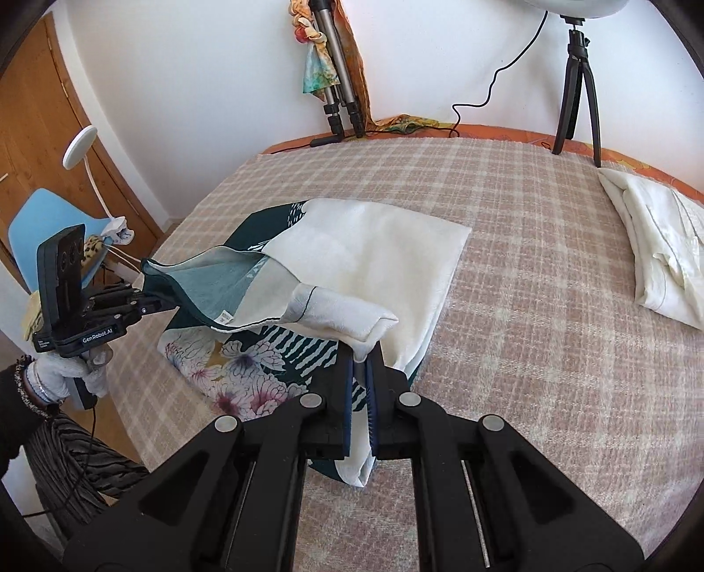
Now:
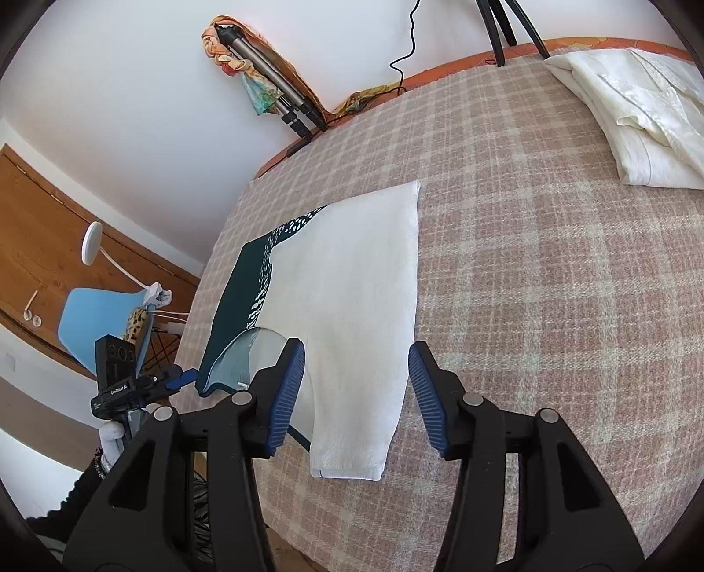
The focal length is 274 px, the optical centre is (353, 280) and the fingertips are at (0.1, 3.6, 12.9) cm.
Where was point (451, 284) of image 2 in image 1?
[481, 345]
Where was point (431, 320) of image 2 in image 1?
[456, 375]
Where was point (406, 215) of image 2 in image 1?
[447, 260]
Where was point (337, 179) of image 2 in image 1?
[368, 192]
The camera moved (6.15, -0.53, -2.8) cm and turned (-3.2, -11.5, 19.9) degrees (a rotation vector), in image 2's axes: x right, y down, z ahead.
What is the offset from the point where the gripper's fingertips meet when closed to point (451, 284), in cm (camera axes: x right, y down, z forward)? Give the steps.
Match in image 1: (481, 345)
Lens distortion: too large to triangulate
Depth by eye ~ 17.6 cm
Right of the camera ~ 6.6 cm
Down from the camera ~ 0.3 cm
Offset = (right, down, depth) - fingertips = (6.6, 0.3, 17.6) - (0.1, 3.6, 12.9) = (6.5, -3.3, 4.7) cm
Would closing now pinch that exact spot? no
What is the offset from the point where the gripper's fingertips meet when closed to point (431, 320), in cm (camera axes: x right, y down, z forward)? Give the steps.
Match in image 1: (456, 375)
Lens distortion: too large to triangulate
Depth by eye ~ 17.4 cm
Right of the camera ~ 5.2 cm
Down from the camera ~ 2.7 cm
Offset = (right, down, depth) - fingertips = (5.2, 2.7, 17.4) - (0.1, 3.6, 12.9) = (5.1, -0.9, 4.5) cm
Would closing now pinch that exact spot? no
